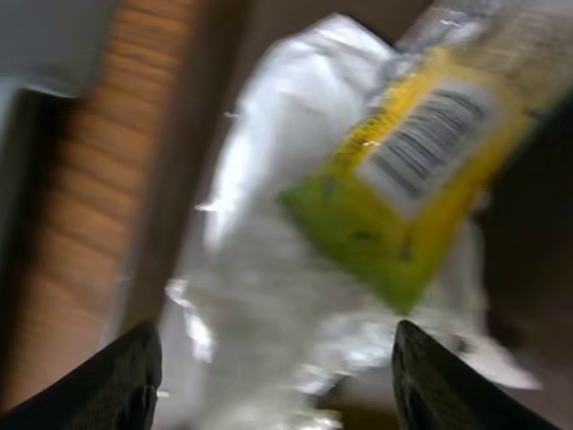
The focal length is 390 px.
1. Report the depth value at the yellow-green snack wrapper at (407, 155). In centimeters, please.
9.6 centimeters
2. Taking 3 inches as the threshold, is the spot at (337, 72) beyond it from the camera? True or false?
true
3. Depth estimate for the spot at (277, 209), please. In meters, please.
0.109 meters
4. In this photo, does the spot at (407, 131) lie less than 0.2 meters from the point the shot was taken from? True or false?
true
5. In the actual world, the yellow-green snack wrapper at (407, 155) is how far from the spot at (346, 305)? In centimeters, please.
4.3 centimeters
